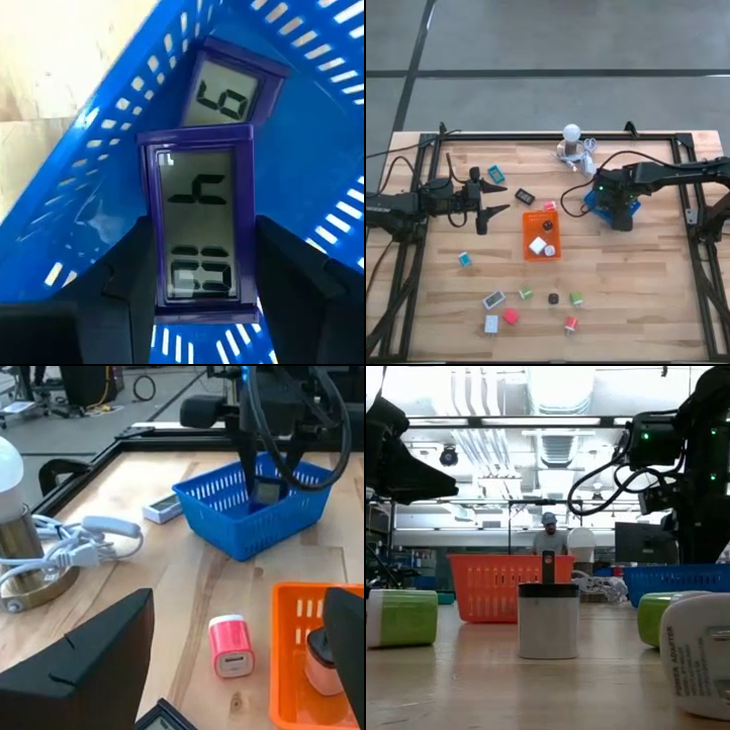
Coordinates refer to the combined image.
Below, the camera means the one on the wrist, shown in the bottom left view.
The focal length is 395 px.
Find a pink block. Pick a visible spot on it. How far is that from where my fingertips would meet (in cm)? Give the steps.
Where the fingertips would meet: pixel (242, 602), depth ≈ 11.0 cm
Pink block: pixel (232, 648), depth ≈ 26.9 cm
Forward = object depth - fingertip depth = 26.9 - 11.0 = 15.9 cm
Right of the fingertips ≈ 0.8 cm
Down from the fingertips ≈ 5.9 cm
Straight-line distance = √(forward² + right² + down²) = √(15.9² + 0.8² + 5.9²) = 17.0 cm
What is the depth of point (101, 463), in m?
0.636
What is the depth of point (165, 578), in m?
0.388
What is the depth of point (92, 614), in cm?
35.2
